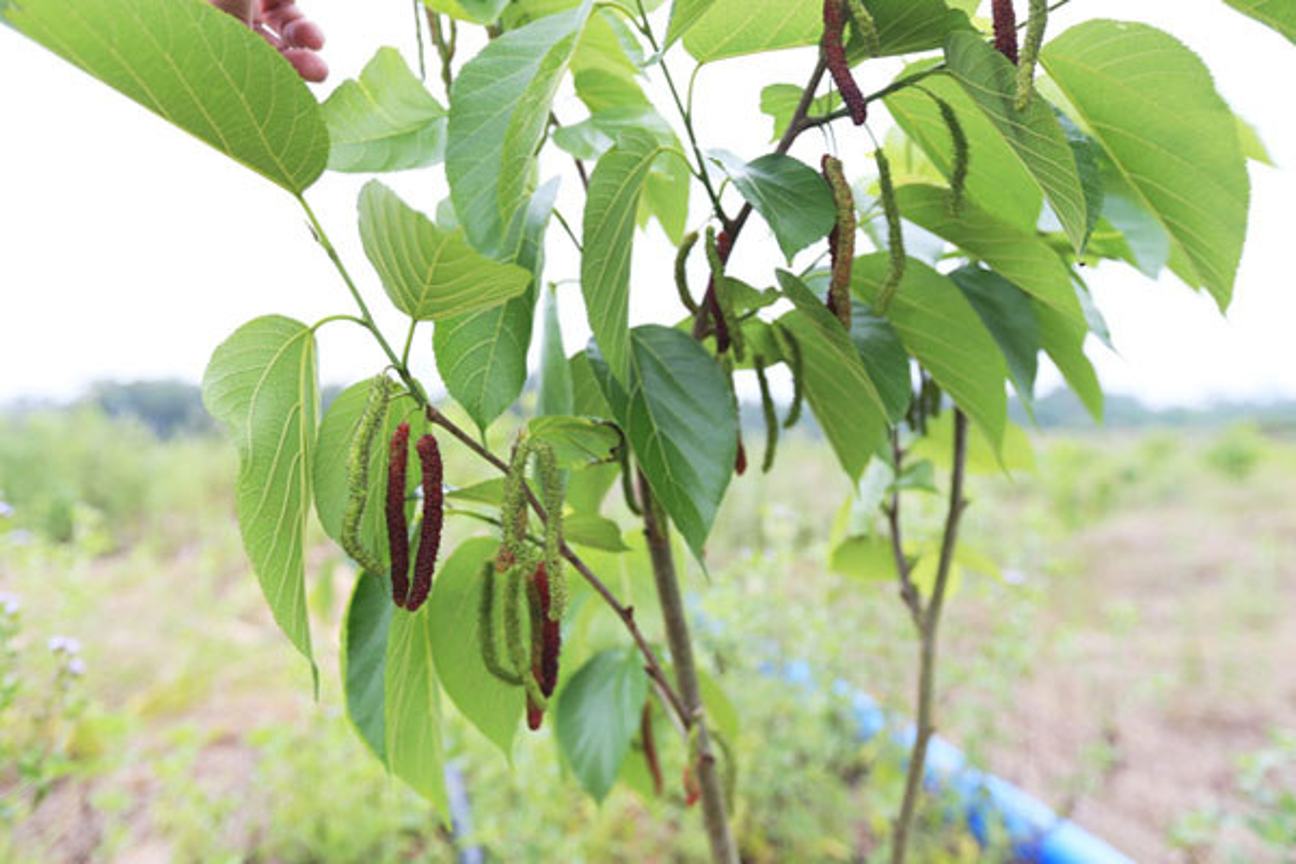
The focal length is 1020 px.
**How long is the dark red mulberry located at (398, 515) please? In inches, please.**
That's around 3.0 inches.

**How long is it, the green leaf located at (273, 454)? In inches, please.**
My estimate is 5.9 inches.

